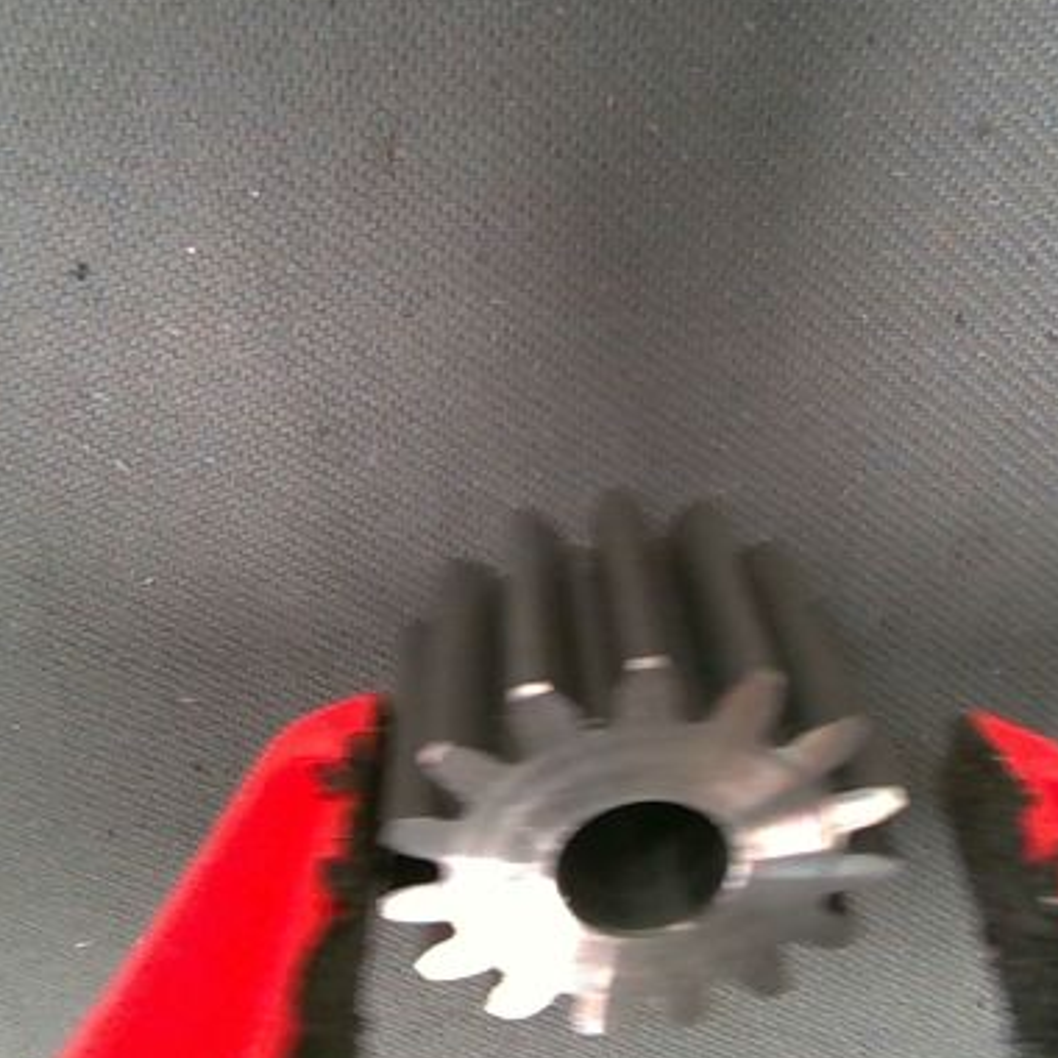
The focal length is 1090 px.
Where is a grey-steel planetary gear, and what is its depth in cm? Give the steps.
Location: (625, 861)
Edges: (394, 740), (904, 795)
Apparent span = √((904 − 394)² + (795 − 740)²) = 513 px
Actual span ≈ 3.8 cm
Distance from the camera = focal length × actual span / apparent span = 1090 × 3.8 / 513 = 8.1 cm
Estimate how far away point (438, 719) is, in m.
0.080
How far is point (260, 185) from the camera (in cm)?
8.2
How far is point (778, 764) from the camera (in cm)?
7.8
